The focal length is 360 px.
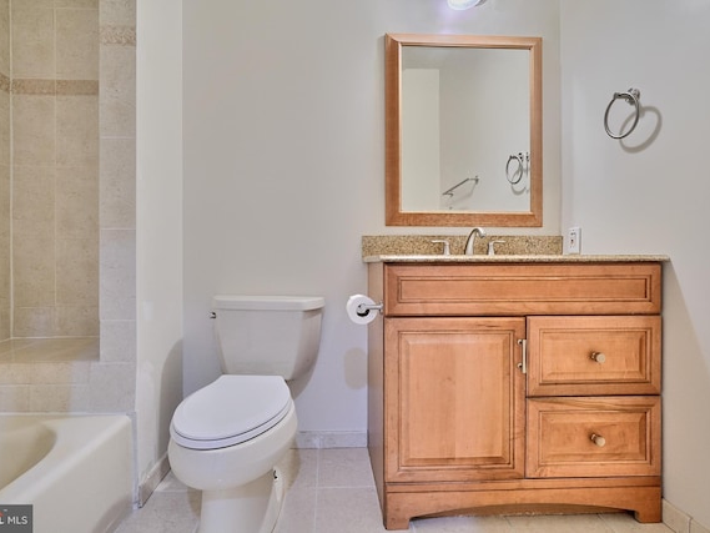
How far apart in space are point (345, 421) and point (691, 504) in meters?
1.20

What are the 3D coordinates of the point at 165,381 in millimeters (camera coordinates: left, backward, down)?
(776, -1451, 469)

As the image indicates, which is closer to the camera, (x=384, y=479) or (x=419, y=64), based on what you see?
(x=384, y=479)

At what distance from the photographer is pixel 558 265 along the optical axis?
1165mm

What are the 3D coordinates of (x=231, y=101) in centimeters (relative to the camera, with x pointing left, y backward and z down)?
(57, -164, -76)

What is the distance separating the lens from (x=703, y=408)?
3.52 ft

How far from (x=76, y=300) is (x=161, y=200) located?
0.72 meters

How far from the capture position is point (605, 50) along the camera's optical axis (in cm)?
146

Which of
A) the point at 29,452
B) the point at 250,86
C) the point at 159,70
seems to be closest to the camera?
the point at 29,452

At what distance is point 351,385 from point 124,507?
3.07 feet

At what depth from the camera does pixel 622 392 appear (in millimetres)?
1172

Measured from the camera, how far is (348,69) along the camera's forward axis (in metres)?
1.66

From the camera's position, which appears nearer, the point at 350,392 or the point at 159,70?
the point at 159,70

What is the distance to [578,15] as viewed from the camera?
1631 mm

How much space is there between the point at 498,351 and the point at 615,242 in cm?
70

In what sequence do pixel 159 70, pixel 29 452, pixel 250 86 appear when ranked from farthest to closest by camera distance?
pixel 250 86 → pixel 159 70 → pixel 29 452

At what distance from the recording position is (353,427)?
1687 millimetres

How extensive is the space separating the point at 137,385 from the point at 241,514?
1.83ft

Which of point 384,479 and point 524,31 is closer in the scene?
point 384,479

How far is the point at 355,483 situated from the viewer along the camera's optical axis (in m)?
1.39

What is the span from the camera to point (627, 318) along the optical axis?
1.18m

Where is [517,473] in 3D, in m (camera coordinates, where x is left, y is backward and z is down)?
(-0.51, -1.15, 0.65)

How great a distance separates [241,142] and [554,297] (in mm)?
1419
